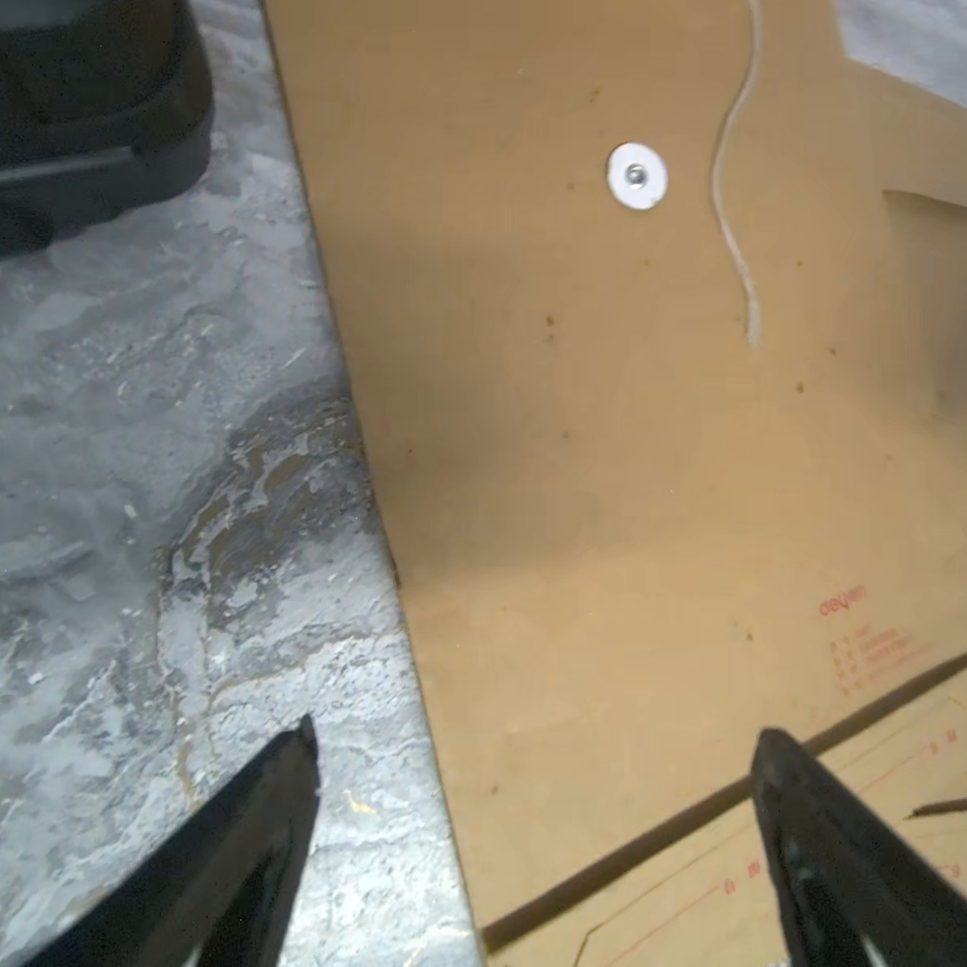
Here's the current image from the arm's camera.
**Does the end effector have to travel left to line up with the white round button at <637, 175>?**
No.

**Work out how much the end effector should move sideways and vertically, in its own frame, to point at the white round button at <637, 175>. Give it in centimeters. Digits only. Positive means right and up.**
(4, 8)

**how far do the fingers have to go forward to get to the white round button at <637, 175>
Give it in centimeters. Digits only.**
18

